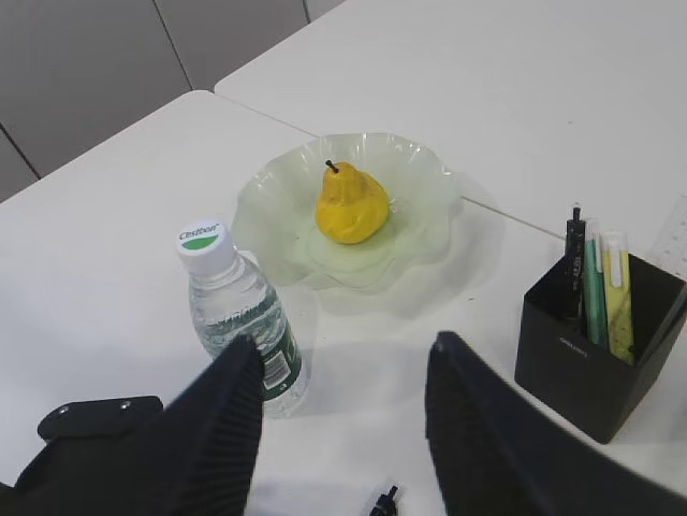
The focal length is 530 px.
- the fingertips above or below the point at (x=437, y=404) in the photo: above
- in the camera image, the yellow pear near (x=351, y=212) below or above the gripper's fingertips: above
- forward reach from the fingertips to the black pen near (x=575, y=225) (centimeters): 21
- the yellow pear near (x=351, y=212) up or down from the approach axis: down
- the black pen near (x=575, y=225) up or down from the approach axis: down
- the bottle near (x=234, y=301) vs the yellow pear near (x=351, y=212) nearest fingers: bottle
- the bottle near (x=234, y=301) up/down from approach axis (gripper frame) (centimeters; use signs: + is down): 10
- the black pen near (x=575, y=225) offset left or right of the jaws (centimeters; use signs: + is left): -15
